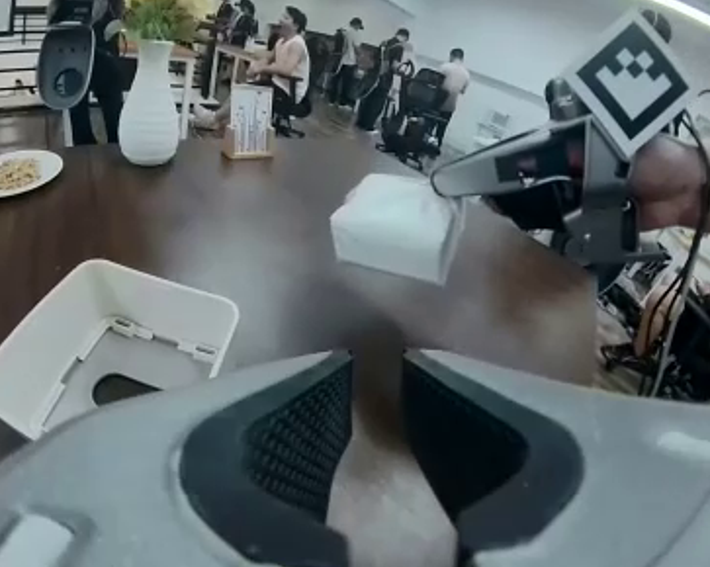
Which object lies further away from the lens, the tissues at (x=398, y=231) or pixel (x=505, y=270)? Pixel (x=505, y=270)
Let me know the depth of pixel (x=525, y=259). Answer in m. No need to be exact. 0.54 metres
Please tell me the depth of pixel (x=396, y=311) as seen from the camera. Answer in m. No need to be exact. 0.34 metres
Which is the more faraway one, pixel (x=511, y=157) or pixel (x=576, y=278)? Pixel (x=576, y=278)
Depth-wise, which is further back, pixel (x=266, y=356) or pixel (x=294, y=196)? Pixel (x=294, y=196)
